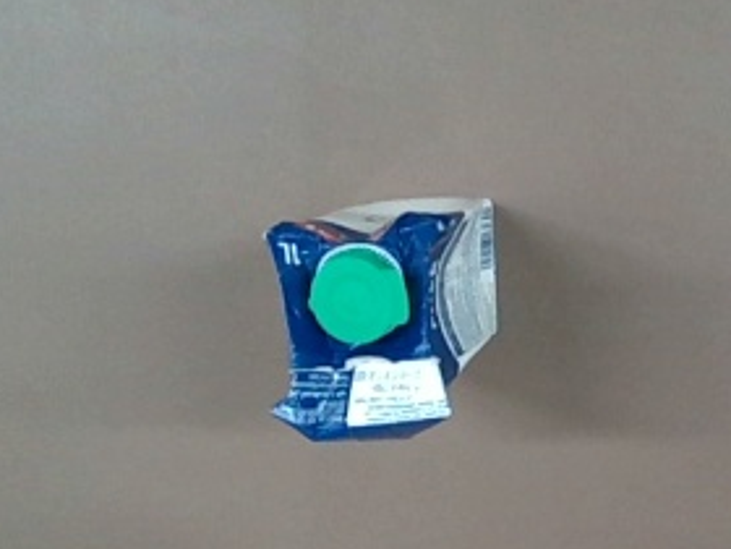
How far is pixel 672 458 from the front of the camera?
52.9 cm

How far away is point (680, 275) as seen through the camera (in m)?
0.519

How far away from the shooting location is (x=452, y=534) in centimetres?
55.8

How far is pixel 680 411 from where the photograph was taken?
52.6 cm

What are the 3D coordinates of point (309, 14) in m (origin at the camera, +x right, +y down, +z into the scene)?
(-0.026, -0.129, 0.542)

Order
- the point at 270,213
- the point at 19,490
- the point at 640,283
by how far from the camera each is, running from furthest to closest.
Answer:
1. the point at 19,490
2. the point at 270,213
3. the point at 640,283

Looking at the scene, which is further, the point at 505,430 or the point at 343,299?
the point at 505,430

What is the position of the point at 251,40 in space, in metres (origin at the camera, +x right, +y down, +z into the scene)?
(-0.055, -0.117, 0.549)

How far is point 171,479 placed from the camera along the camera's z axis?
0.586 meters

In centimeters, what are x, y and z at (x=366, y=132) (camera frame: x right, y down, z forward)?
(0.2, -7.2, 54.3)

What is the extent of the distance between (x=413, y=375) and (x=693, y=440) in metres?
0.246

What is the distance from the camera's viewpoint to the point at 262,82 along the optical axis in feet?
1.807

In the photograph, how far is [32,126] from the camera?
577 millimetres

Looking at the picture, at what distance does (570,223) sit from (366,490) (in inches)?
7.31

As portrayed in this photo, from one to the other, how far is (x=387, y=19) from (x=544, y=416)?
220 millimetres

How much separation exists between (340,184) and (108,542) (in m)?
0.248

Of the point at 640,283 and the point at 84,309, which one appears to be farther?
the point at 84,309

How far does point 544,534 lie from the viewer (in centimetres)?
54.8

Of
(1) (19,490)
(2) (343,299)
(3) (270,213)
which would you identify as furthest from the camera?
(1) (19,490)

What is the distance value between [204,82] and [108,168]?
0.229 feet

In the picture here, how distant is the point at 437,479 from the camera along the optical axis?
0.556 meters

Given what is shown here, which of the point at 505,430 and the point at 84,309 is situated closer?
the point at 505,430

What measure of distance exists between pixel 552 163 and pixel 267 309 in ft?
0.562
